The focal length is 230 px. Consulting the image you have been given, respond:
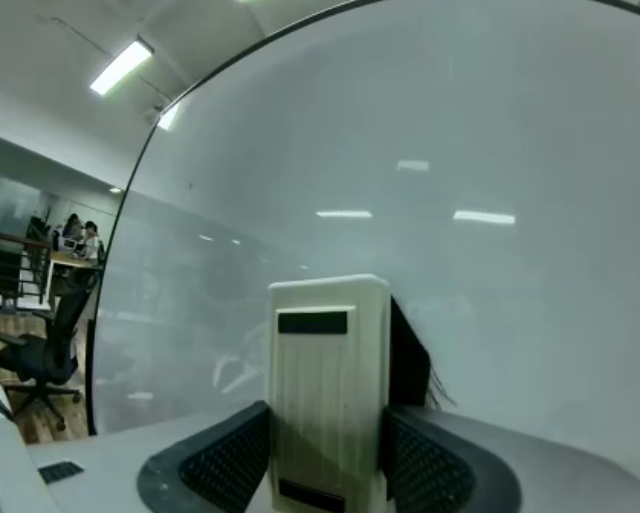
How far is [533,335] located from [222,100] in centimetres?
41.0

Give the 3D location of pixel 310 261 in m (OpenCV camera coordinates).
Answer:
(-0.006, 0.003, 0.142)

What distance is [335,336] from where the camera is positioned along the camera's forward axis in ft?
0.292

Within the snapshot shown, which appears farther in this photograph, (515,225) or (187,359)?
(187,359)

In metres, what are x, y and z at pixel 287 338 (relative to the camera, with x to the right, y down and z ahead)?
(-0.014, 0.035, 0.096)

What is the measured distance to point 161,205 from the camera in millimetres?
302

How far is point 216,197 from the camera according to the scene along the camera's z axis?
22.0 cm

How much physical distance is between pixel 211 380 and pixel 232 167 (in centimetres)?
19.9

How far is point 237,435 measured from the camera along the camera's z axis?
0.205 ft

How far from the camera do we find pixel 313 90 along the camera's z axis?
19.2 cm

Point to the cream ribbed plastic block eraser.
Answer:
[327,396]

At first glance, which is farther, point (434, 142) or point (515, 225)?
point (434, 142)

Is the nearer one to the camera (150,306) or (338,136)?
(338,136)

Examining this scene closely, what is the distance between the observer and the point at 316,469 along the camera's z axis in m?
0.072

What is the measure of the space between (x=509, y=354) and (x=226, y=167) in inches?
10.49

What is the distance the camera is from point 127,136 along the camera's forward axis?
10.470ft

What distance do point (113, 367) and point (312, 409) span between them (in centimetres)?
45.8

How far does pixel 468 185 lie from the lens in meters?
0.108
